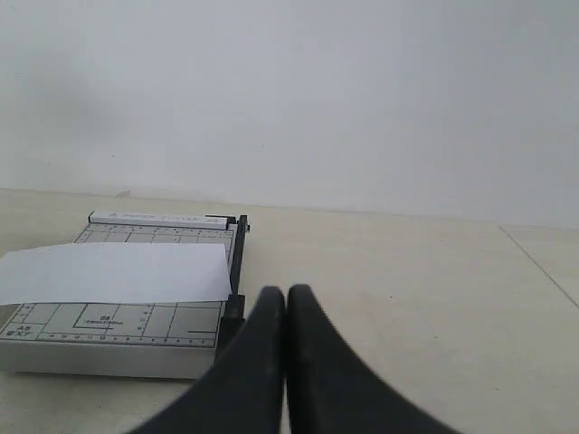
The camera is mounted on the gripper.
Report the distance the cutter blade located at (237, 262) lies ahead of the fingertips along the gripper's heading. Report lengths in m.
0.325m
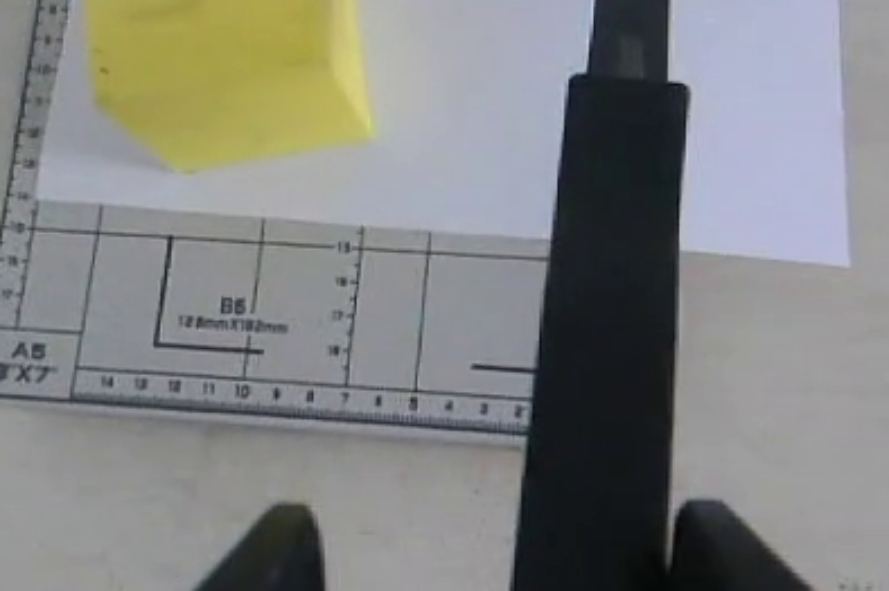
Report the distance the yellow cube lies ahead of the fingertips along the gripper's heading. Report lengths in m.
0.187m
